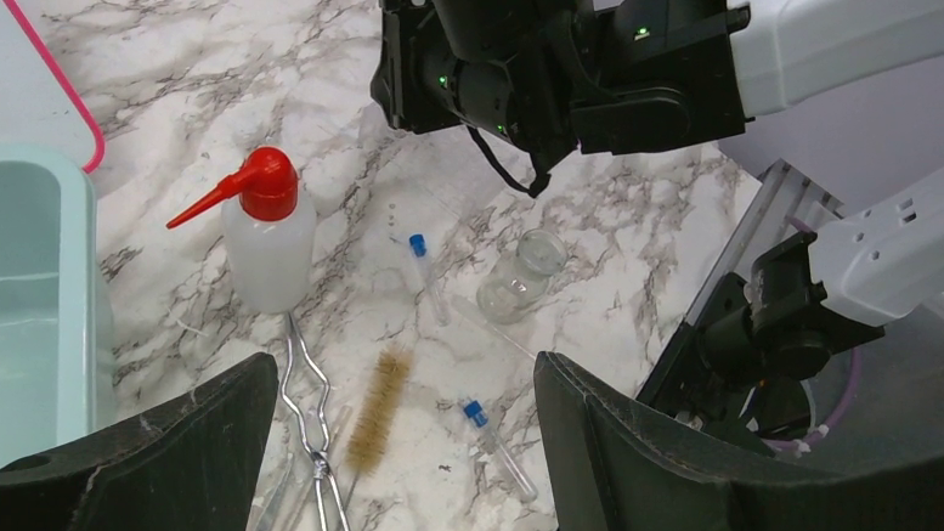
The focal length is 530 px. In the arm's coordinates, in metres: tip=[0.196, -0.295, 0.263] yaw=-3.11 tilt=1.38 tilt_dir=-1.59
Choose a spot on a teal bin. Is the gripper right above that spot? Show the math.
Teal bin: at (11, 304)
Where the gripper would land: (333, 492)
Error right in the image ≈ -0.221 m
Error up in the image ≈ 0.106 m
Image right, in the arm's axes = (cos(yaw), sin(yaw)) = (cos(-3.11), sin(-3.11)) = (-1.000, -0.032)
Image up, in the arm's axes = (-sin(yaw), cos(yaw)) = (0.032, -1.000)
Move = error right × image right + error up × image up = -0.221 × (-1.000, -0.032) + 0.106 × (0.032, -1.000) = (0.224, -0.099) m
New position = tip + move = (0.196, -0.295) + (0.224, -0.099) = (0.420, -0.394) m
Distance to move = √(0.224² + (-0.099)²) = 0.245 m
Lined up (within 0.02 m)? 0.245 ≥ 0.02, so no
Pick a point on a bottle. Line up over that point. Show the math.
Bottle: at (516, 284)
Where the gripper would land: (333, 492)
Error right in the image ≈ 0.122 m
Error up in the image ≈ 0.146 m
Image right, in the arm's axes = (cos(yaw), sin(yaw)) = (cos(-3.11), sin(-3.11)) = (-1.000, -0.032)
Image up, in the arm's axes = (-sin(yaw), cos(yaw)) = (0.032, -1.000)
Move = error right × image right + error up × image up = 0.122 × (-1.000, -0.032) + 0.146 × (0.032, -1.000) = (-0.117, -0.150) m
New position = tip + move = (0.196, -0.295) + (-0.117, -0.150) = (0.079, -0.445) m
Distance to move = √((-0.117)² + (-0.150)²) = 0.190 m
Lined up before moving (within 0.02 m)? 0.190 ≥ 0.02, so no
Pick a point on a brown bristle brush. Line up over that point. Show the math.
Brown bristle brush: at (366, 446)
Where the gripper would land: (333, 492)
Error right in the image ≈ 0.021 m
Error up in the image ≈ 0.031 m
Image right, in the arm's axes = (cos(yaw), sin(yaw)) = (cos(-3.11), sin(-3.11)) = (-1.000, -0.032)
Image up, in the arm's axes = (-sin(yaw), cos(yaw)) = (0.032, -1.000)
Move = error right × image right + error up × image up = 0.021 × (-1.000, -0.032) + 0.031 × (0.032, -1.000) = (-0.020, -0.032) m
New position = tip + move = (0.196, -0.295) + (-0.020, -0.032) = (0.176, -0.327) m
Distance to move = √((-0.020)² + (-0.032)²) = 0.038 m
Lined up before moving (within 0.02 m)? 0.038 ≥ 0.02, so no
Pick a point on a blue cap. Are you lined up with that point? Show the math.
Blue cap: at (416, 239)
Where the gripper would land: (333, 492)
Error right in the image ≈ 0.054 m
Error up in the image ≈ 0.209 m
Image right, in the arm's axes = (cos(yaw), sin(yaw)) = (cos(-3.11), sin(-3.11)) = (-1.000, -0.032)
Image up, in the arm's axes = (-sin(yaw), cos(yaw)) = (0.032, -1.000)
Move = error right × image right + error up × image up = 0.054 × (-1.000, -0.032) + 0.209 × (0.032, -1.000) = (-0.047, -0.211) m
New position = tip + move = (0.196, -0.295) + (-0.047, -0.211) = (0.149, -0.506) m
Distance to move = √((-0.047)² + (-0.211)²) = 0.216 m
Lined up (within 0.02 m)? 0.216 ≥ 0.02, so no
